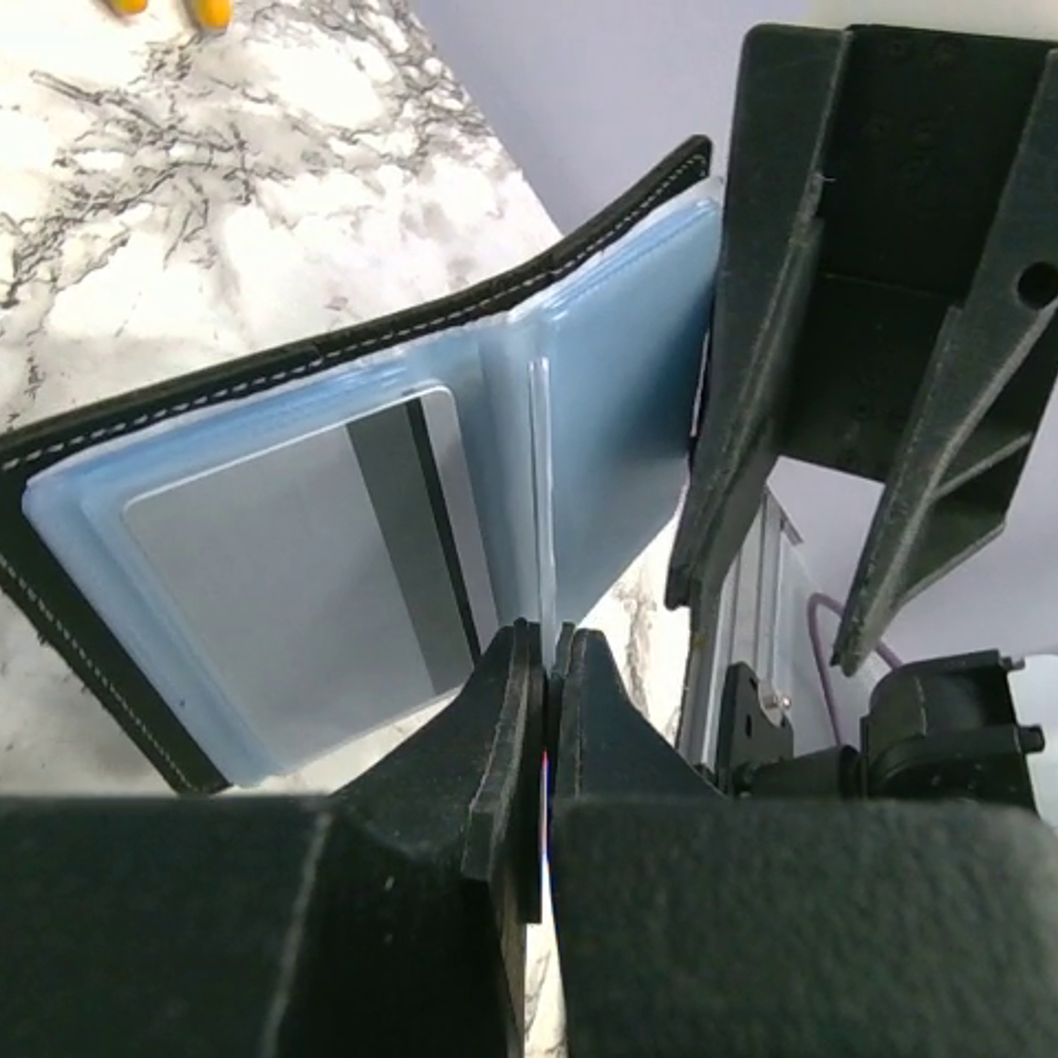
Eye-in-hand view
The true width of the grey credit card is 5.3 cm.
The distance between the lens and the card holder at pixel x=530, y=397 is 14.9 cm.
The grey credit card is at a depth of 14.7 cm.
